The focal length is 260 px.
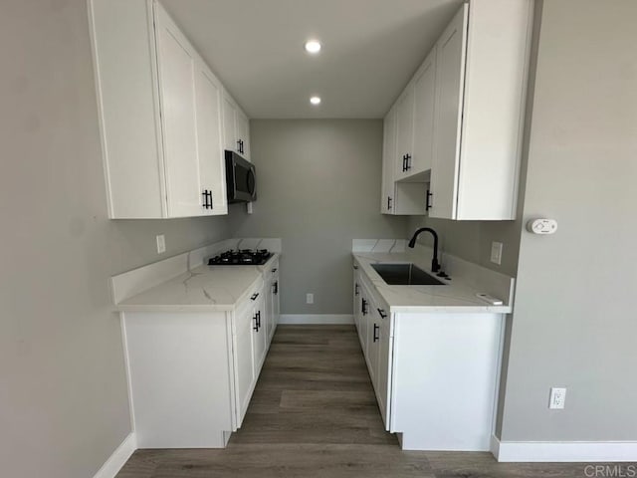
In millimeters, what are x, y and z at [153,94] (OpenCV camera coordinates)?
(-852, -749, 1356)

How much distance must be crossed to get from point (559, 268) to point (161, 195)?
216cm

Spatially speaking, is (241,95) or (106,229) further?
(241,95)

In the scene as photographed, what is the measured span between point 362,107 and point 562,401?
2728mm

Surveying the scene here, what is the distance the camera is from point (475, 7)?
129 centimetres

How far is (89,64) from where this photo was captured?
1301 mm

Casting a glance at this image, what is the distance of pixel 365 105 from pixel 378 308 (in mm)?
1990

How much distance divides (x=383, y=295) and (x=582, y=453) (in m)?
1.45

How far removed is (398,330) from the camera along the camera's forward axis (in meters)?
1.49

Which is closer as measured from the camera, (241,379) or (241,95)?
(241,379)

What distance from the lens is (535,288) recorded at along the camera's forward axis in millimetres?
1404

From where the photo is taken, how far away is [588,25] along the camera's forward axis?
1255 millimetres

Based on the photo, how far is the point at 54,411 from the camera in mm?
1128

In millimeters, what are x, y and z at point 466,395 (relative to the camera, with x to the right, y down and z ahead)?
(872, 925, 1548)

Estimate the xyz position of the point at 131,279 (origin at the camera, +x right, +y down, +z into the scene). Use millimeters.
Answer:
(-1124, 243, 1580)

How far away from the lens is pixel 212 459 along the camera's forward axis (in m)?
1.55

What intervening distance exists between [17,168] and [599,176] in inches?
102

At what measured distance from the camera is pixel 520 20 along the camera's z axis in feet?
4.24

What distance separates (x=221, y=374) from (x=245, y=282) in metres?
0.59

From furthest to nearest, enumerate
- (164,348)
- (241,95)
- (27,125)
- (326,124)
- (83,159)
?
(326,124) → (241,95) → (164,348) → (83,159) → (27,125)

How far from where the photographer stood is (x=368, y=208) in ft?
10.5

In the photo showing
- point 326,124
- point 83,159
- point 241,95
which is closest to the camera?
point 83,159

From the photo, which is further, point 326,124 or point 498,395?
point 326,124
